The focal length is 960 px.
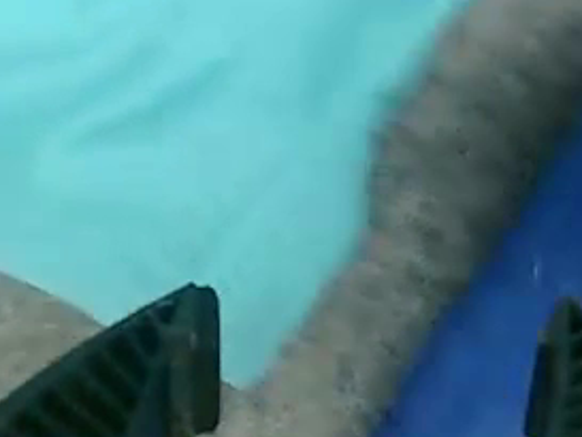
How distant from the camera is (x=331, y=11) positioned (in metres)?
0.22

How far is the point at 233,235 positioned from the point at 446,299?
0.06 meters

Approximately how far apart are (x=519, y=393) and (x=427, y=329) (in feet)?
0.10

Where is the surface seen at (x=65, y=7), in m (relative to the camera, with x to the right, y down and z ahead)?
(-0.050, -0.046, 0.208)

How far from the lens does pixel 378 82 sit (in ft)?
0.75

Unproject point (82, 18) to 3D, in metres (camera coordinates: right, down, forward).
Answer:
(-0.046, -0.044, 0.210)

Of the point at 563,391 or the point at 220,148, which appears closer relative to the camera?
the point at 563,391

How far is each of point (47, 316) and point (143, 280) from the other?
0.02 metres

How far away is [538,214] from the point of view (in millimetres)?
223

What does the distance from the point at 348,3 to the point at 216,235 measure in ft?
0.21

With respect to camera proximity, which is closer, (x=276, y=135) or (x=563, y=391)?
(x=563, y=391)

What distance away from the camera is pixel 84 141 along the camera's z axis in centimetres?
21.7

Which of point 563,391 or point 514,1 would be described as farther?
point 514,1

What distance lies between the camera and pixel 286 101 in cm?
22.5

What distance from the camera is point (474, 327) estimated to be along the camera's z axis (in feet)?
0.75

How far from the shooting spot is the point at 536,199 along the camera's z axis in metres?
0.23

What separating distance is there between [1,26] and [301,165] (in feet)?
0.25

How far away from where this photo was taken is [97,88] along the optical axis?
215 mm

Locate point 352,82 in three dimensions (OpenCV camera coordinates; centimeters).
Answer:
(1.5, -3.3, 22.7)

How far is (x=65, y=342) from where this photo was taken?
229 mm

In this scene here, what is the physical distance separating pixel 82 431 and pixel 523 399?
0.15 metres
